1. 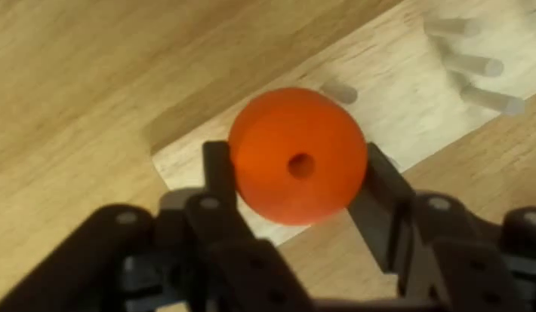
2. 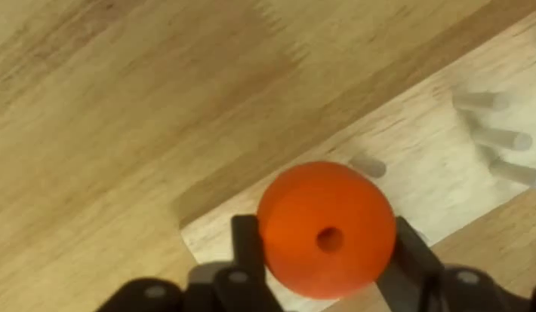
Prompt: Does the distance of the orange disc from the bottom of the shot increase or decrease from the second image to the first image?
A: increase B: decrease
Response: A

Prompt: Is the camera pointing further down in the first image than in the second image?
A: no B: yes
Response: B

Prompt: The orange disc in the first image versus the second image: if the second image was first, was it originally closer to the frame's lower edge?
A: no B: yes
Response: B

